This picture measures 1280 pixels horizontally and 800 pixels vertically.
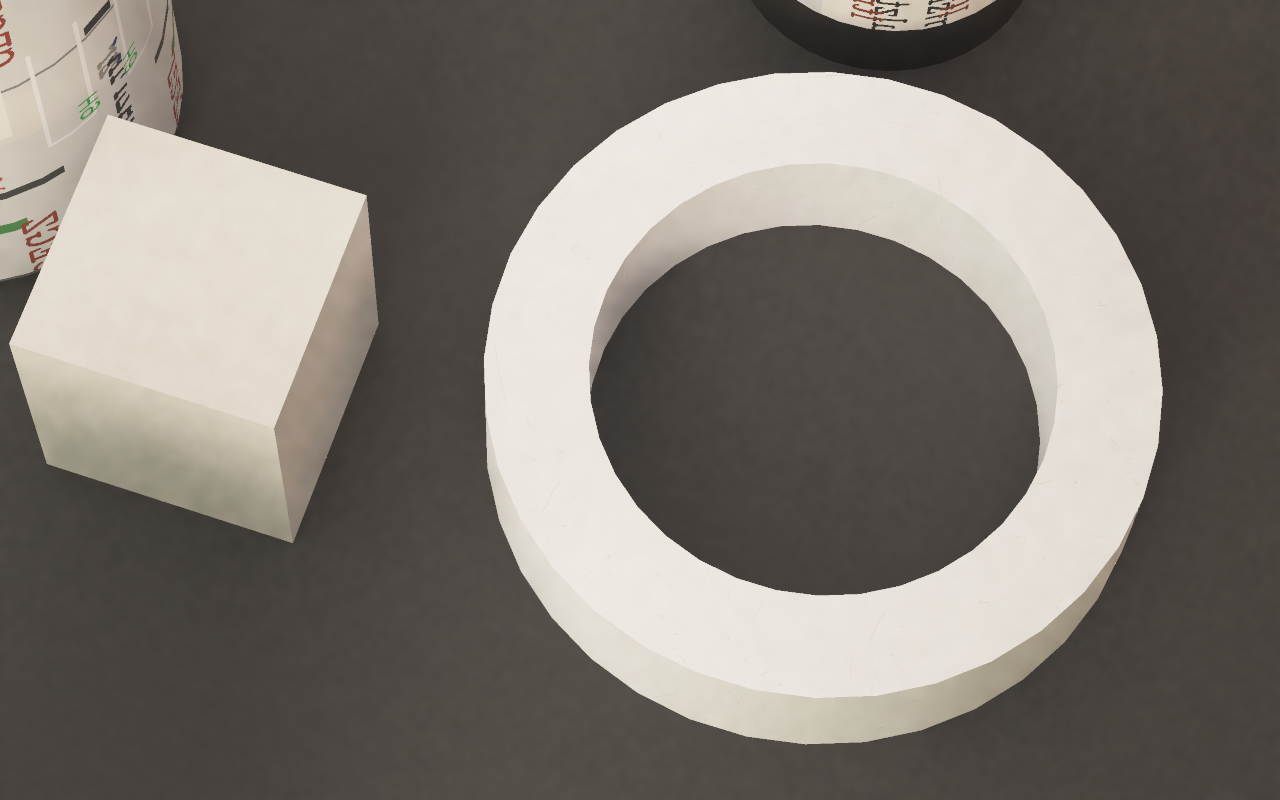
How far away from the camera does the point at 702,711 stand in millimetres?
625

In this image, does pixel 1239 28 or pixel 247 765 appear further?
pixel 1239 28

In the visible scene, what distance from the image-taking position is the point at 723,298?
25.97 inches

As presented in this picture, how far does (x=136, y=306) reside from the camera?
0.60 metres

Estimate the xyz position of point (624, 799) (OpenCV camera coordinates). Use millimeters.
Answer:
(-2, 64, 625)

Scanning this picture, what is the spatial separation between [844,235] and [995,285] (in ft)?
0.10

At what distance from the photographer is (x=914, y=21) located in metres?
0.66

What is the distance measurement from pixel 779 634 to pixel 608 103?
0.11 meters

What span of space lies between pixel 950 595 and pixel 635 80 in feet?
0.38

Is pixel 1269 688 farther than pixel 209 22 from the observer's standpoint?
No

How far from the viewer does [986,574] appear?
2.021 feet

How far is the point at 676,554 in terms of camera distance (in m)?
0.62

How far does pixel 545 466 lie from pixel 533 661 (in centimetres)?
3.5

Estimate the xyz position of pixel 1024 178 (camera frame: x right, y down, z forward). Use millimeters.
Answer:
(64, -37, 643)

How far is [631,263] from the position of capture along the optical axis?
25.24 inches

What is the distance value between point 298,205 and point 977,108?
132 millimetres

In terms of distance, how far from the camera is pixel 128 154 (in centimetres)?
61.1

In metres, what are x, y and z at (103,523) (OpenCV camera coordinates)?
(-0.089, 0.020, 0.641)

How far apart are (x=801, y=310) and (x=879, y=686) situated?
7.9 centimetres

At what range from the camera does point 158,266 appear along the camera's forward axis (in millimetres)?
604
